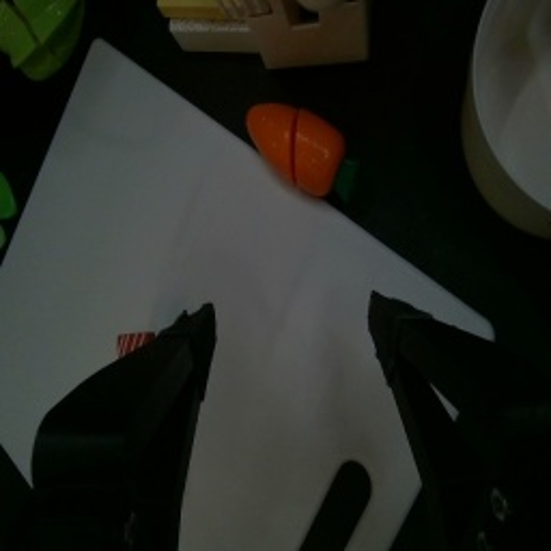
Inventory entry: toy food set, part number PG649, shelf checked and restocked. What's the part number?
PG649

Does the spot at pixel (283, 326) lie farther from the camera than the spot at pixel (74, 22)?
Nope

Compare the depth of the white bowl at (517, 108) and the spot at pixel (57, 392); which is closer to the camera?
The white bowl at (517, 108)

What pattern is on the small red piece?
It has red and white stripes.

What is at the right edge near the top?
It is a round, whitish bowl or similar container, partly out of view.

What's the straight distance from the spot at pixel (283, 326) over to the white bowl at (517, 108)? Round it. Don't use digits.
Eighteen centimetres

How much further away from here is the spot at pixel (354, 313) than the spot at pixel (483, 39)? Round it. Don't use digits.
Five centimetres

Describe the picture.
In dim light, a gripper's two dark jaws hover over a white board, with a toy carrot at its edge and other items around it on a dark surface.

